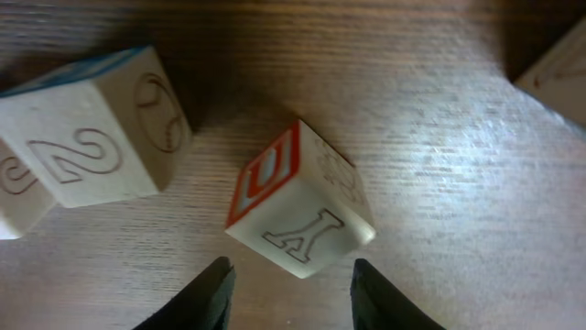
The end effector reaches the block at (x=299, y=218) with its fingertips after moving 0.1 inches to the right, 1.1 inches up and 0.3 inches back.
